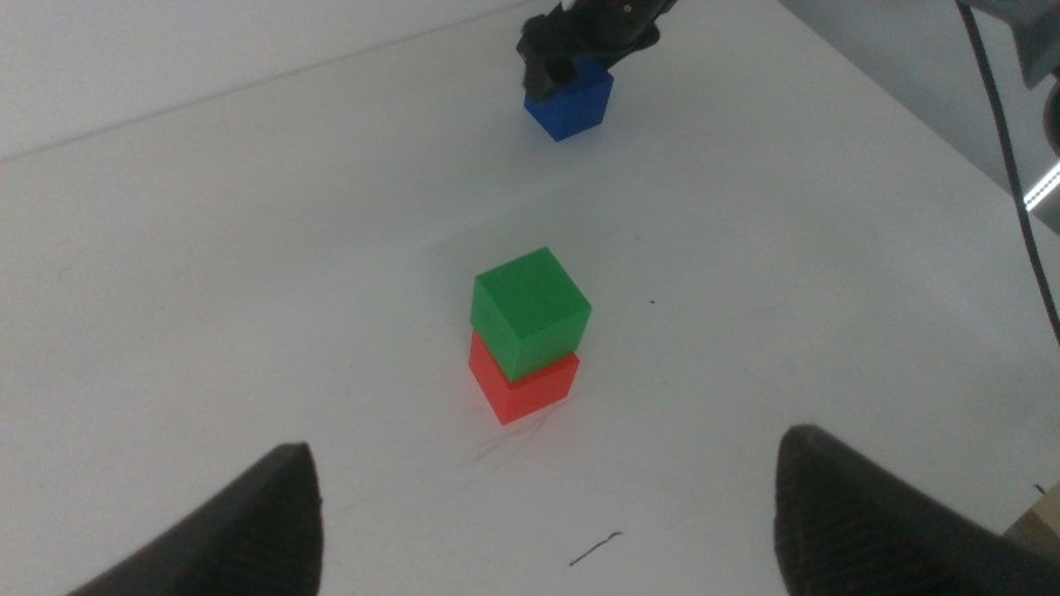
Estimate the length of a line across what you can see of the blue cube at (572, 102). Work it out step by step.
Physical size ≈ 7.2 cm
Endpoints: (541, 124), (611, 76)
Size in pixels = √((611 − 541)² + (124 − 76)²) = 85 px
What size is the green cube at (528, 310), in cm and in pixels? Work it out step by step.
Physical size ≈ 6.7 cm
Endpoints: (500, 267), (559, 357)
Size in pixels = √((559 − 500)² + (357 − 267)²) = 108 px
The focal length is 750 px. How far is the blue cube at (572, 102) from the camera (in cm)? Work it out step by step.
Depth = focal length × physical size ÷ size in pixels = 750 × 7.2 ÷ 85 = 63.5 cm
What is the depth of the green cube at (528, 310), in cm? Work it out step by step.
Depth = focal length × physical size ÷ size in pixels = 750 × 6.7 ÷ 108 = 46.5 cm
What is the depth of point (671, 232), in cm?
61.3
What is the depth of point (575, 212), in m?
0.615
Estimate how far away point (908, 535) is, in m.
0.083
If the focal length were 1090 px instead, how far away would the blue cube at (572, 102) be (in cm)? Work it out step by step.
Depth = focal length × physical size ÷ size in pixels = 1090 × 7.2 ÷ 85 = 92.3 cm
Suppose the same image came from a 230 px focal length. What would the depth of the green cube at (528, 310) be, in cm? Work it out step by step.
Depth = focal length × physical size ÷ size in pixels = 230 × 6.7 ÷ 108 = 14.3 cm
